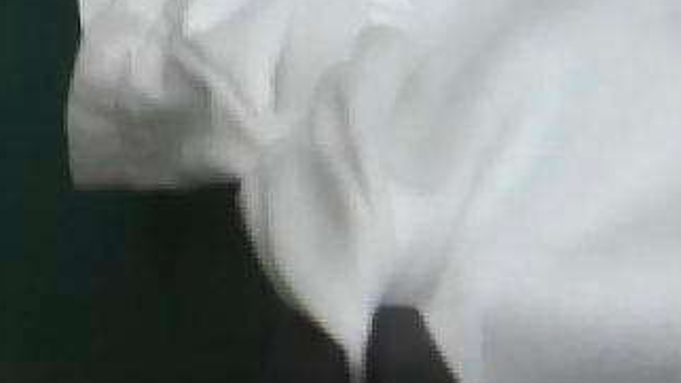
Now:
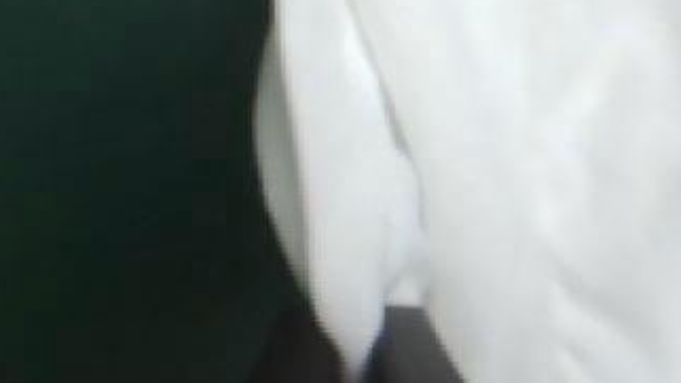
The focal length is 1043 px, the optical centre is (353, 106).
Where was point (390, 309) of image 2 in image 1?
moved
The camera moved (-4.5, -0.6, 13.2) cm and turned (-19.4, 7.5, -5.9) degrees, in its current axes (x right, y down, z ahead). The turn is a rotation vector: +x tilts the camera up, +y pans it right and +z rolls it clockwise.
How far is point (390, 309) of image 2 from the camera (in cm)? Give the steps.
Same point in image 1: it moved, so can't triangulate
Depth ≈ 11.4 cm
